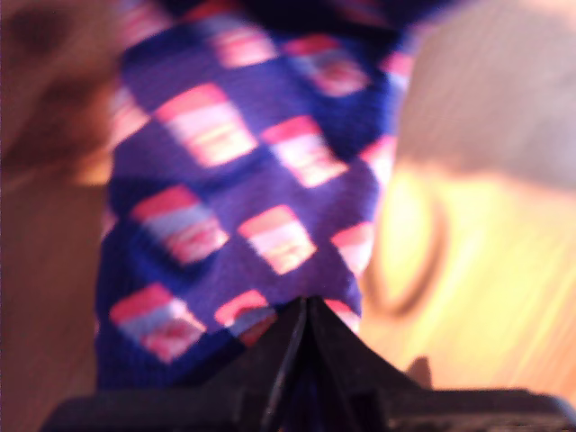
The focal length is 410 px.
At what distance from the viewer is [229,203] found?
0.385 feet

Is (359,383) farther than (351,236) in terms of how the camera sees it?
No

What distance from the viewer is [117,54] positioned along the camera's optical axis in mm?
115

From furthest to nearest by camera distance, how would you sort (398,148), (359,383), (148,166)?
(398,148)
(148,166)
(359,383)

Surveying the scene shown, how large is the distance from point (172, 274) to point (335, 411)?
5.5 centimetres

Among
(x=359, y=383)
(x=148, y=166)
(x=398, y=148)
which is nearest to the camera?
(x=359, y=383)

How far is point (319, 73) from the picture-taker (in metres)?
0.125

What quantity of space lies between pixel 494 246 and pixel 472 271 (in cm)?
1.2

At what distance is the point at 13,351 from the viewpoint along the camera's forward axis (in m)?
0.117

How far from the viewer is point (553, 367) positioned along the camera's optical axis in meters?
0.161

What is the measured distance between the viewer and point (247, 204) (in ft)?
0.390

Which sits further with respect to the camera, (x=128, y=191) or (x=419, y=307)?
(x=419, y=307)

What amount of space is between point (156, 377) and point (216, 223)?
44mm

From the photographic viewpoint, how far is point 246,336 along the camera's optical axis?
114 millimetres

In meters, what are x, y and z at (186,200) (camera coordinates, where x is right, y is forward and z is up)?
(-0.031, 0.113, 0.007)

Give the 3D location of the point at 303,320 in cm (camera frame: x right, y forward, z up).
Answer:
(0.2, 11.4, -2.7)

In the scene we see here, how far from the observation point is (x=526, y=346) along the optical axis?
157 mm

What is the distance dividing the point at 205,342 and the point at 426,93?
10.6 cm

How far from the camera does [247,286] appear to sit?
115 millimetres

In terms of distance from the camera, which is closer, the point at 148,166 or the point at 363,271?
the point at 148,166

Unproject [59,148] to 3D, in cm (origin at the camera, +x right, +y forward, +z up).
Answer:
(-6.6, 11.4, 2.1)

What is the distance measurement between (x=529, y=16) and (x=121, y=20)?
0.134m

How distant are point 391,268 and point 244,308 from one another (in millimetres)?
55
